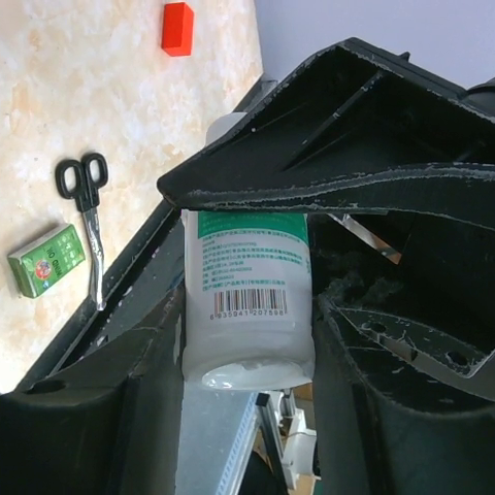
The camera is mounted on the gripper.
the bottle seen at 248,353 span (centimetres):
5.4
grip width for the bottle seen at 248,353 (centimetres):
3.8
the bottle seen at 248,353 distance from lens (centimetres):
12.3
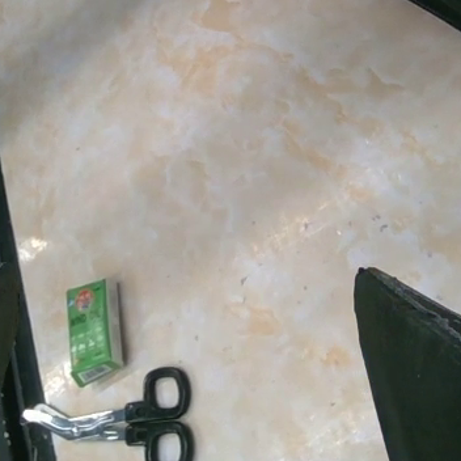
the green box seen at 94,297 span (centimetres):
6.1
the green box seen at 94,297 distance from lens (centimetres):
38.1
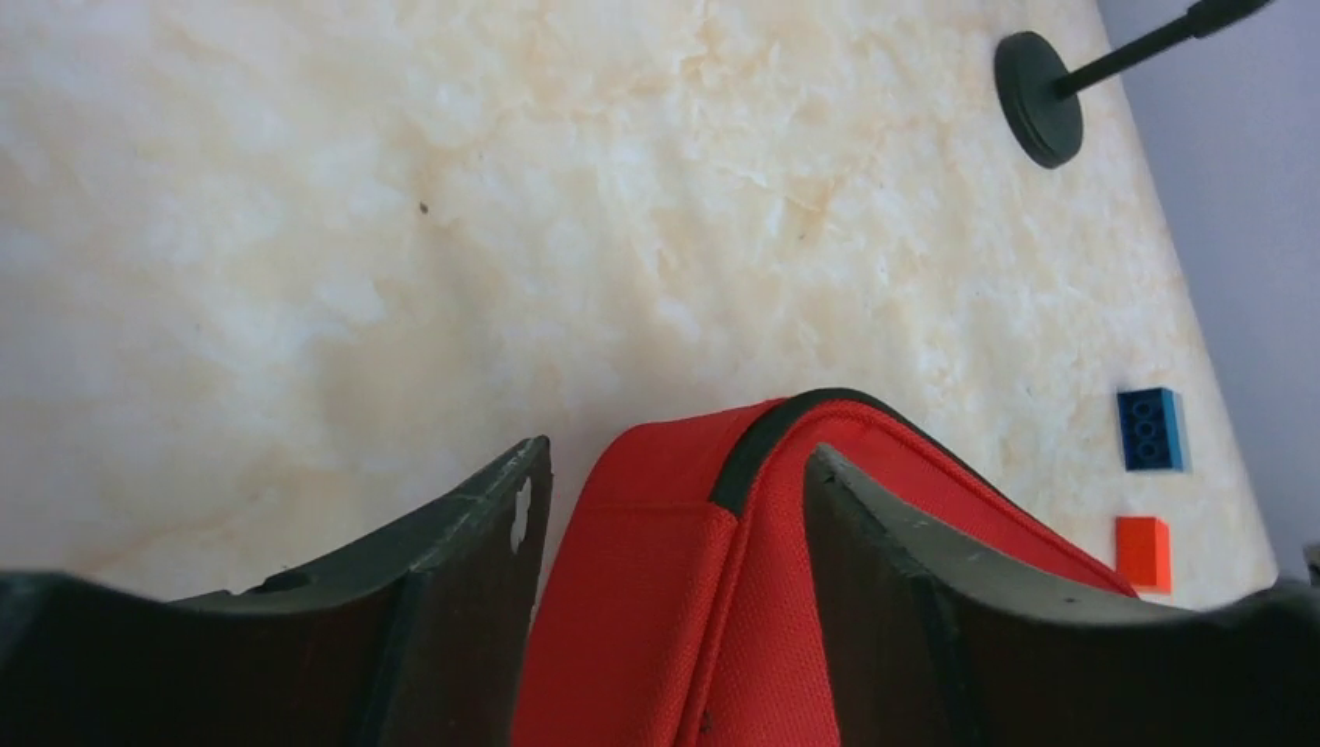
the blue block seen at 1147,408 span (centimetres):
6.2
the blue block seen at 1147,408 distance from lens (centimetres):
51.9
